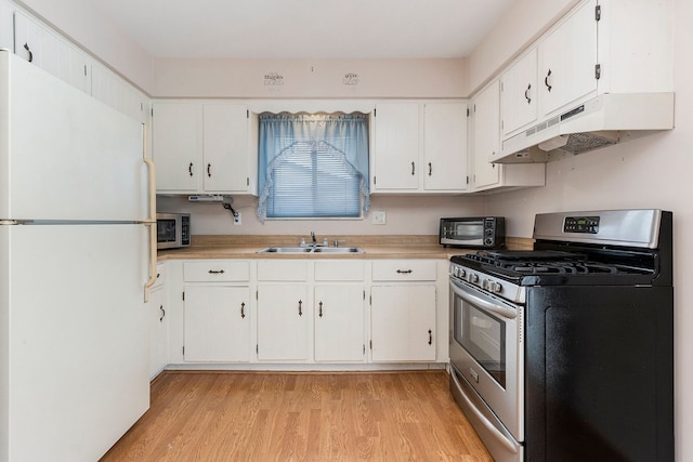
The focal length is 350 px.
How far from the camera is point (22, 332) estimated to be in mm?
1196

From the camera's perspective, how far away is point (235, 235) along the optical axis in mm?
3125

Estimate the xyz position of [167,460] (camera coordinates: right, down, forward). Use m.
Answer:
(-0.84, 1.07, 1.65)

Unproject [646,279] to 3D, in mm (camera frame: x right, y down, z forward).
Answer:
(1168, 189, 1372)

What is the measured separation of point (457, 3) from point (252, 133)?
1.73 meters

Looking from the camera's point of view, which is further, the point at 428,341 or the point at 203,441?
the point at 428,341

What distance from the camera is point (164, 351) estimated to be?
250 centimetres

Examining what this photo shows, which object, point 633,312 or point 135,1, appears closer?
point 633,312

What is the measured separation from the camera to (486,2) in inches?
83.6

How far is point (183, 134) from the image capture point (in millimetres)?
2818

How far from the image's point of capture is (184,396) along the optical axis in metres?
2.24

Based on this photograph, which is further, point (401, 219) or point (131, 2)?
point (401, 219)

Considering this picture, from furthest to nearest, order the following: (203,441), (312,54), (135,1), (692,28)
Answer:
(312,54) > (135,1) > (203,441) > (692,28)

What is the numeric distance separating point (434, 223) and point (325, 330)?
1.38 metres

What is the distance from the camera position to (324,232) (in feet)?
10.3

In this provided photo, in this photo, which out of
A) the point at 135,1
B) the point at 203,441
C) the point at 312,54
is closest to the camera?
the point at 203,441

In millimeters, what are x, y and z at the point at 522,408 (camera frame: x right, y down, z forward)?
(696, 703, 1396)

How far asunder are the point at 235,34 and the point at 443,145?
174 centimetres

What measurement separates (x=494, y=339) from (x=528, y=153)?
1.15m

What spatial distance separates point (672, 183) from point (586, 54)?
0.66 metres

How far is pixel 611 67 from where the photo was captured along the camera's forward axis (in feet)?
4.78

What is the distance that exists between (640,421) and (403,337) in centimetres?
137

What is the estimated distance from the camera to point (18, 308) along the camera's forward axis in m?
1.19
